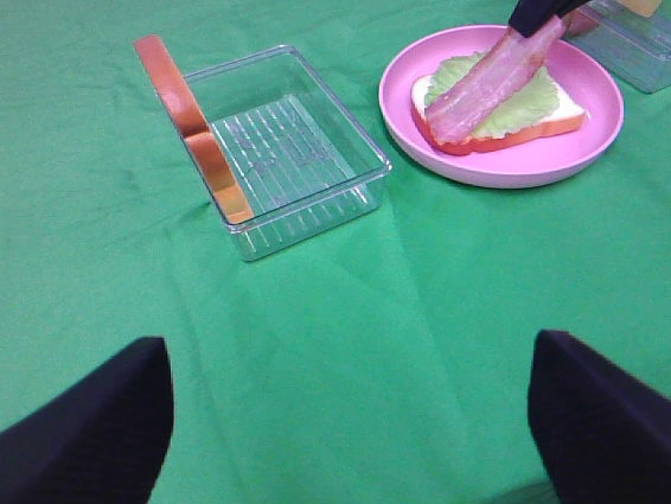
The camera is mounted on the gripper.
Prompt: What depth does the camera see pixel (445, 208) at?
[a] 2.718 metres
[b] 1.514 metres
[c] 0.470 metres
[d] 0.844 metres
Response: [c] 0.470 metres

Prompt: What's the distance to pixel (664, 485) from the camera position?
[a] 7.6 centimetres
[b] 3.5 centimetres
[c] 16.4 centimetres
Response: [a] 7.6 centimetres

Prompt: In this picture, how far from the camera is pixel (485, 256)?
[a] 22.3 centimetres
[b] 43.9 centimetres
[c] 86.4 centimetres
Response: [b] 43.9 centimetres

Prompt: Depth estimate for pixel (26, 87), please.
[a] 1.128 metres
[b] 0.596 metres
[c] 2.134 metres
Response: [b] 0.596 metres

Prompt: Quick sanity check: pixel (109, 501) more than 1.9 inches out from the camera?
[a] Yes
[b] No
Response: [a] Yes

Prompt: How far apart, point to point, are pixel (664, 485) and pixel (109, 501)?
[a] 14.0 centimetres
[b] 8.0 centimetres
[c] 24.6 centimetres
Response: [b] 8.0 centimetres

